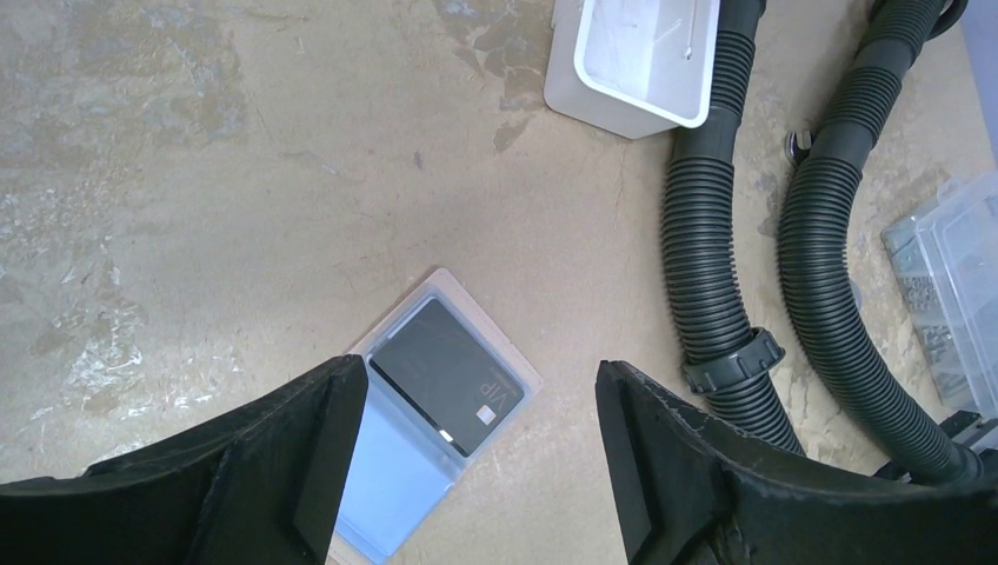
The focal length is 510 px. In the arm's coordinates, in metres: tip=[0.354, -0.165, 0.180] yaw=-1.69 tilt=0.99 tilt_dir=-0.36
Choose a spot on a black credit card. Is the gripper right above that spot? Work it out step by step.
Black credit card: pixel (434, 364)
Where the gripper would land: (394, 354)
Error right in the image: about 0.025 m
Error up in the image: about -0.006 m
Image right, in the arm's axes = (cos(yaw), sin(yaw)) = (cos(-1.69), sin(-1.69)) = (-0.119, -0.993)
Image up, in the arm's axes = (-sin(yaw), cos(yaw)) = (0.993, -0.119)
Move = error right * image right + error up * image up = 0.025 * (-0.119, -0.993) + (-0.006) * (0.993, -0.119) = (-0.009, -0.024) m
Target = tip + move = (0.354, -0.165) + (-0.009, -0.024) = (0.345, -0.189) m
Distance to move = sqrt((-0.009)^2 + (-0.024)^2) = 0.026 m
Lined up (within 0.02 m)? 0.026 >= 0.02, so no
